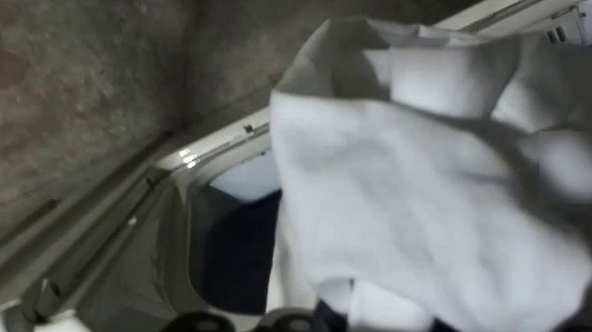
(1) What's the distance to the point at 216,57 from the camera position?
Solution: 109.3 cm.
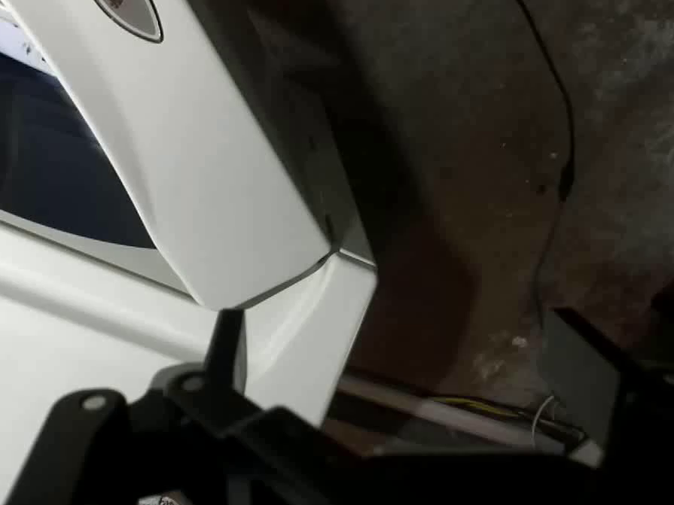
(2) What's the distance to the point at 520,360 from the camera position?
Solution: 171.9 cm.
